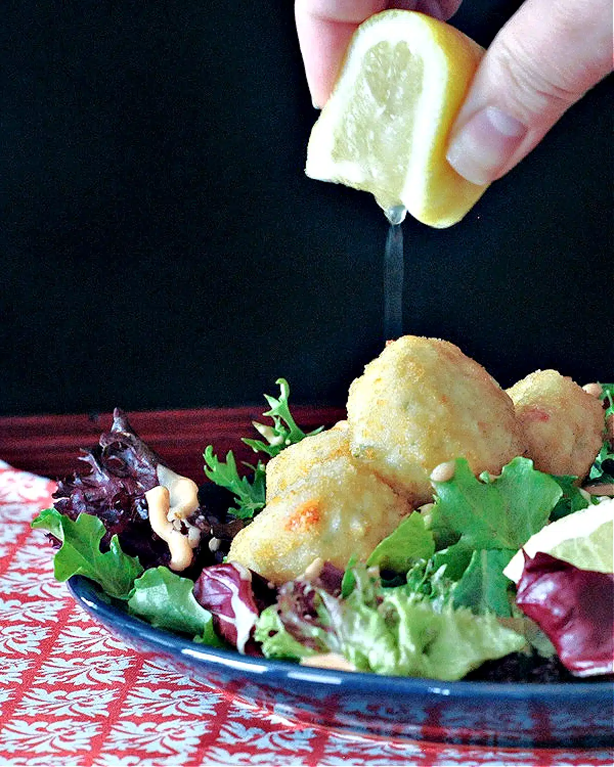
The distance from the camera to the fried crab cake seen at [320, 521] is 40 centimetres.
Seen from the camera, of the frisée leaf seen at [269, 447] and the lemon wedge seen at [399, 116] the further one is the frisée leaf.
Looking through the camera, the purple radicchio leaf seen at [116, 491] is about 45 centimetres away.
The camera is separated from point [366, 151] by 45 centimetres.
